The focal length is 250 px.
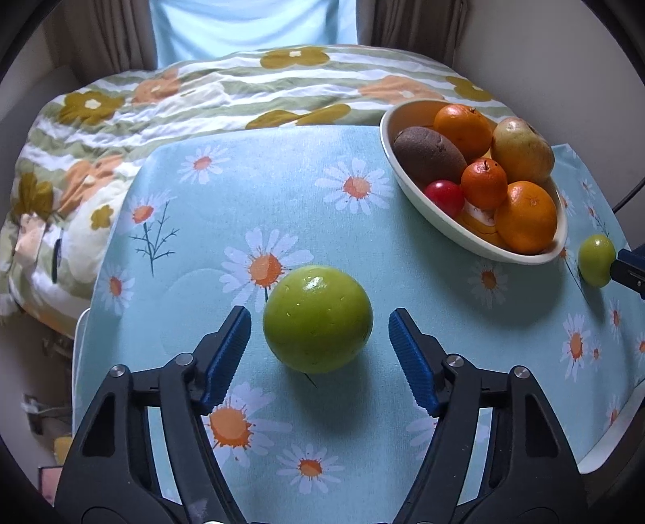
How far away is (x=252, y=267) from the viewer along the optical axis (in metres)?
0.156

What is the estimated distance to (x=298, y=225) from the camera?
173mm

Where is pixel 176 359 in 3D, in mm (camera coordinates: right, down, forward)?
(-49, 39, 68)

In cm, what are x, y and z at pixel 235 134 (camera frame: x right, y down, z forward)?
(-8.8, -11.6, 22.7)

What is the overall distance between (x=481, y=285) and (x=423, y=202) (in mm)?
77

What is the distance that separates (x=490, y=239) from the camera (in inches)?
6.30

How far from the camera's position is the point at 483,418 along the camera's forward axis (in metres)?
0.104

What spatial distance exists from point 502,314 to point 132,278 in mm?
276

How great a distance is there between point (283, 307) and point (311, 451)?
89 mm

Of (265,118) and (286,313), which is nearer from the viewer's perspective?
(286,313)

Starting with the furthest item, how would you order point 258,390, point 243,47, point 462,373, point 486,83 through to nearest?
point 243,47 > point 486,83 > point 258,390 > point 462,373

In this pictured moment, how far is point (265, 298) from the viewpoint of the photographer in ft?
0.480

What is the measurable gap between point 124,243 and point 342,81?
2.429ft

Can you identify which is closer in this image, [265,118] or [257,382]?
[257,382]

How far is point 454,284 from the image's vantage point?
15.1 cm

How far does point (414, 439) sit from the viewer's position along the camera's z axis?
0.103m

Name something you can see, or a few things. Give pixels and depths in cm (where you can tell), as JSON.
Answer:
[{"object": "white oval bowl", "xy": [464, 226]}, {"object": "flowered quilt", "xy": [226, 97], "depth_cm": 60.6}, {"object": "light blue daisy cloth", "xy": [250, 194], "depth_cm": 18.6}]

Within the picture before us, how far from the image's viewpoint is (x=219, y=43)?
0.911 meters
